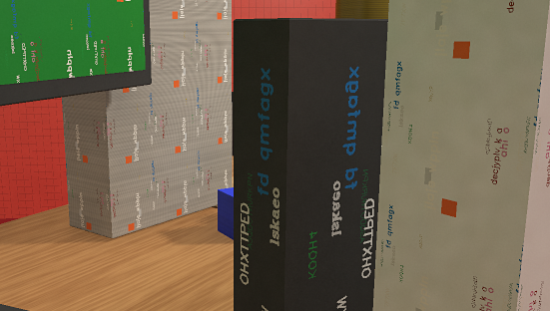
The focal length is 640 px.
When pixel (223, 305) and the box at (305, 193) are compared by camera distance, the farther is pixel (223, 305).
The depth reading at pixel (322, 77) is 0.287 m.
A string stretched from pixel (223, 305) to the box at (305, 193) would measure 0.142 m.
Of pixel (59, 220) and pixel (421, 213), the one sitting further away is pixel (59, 220).
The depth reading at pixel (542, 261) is 0.211 m.
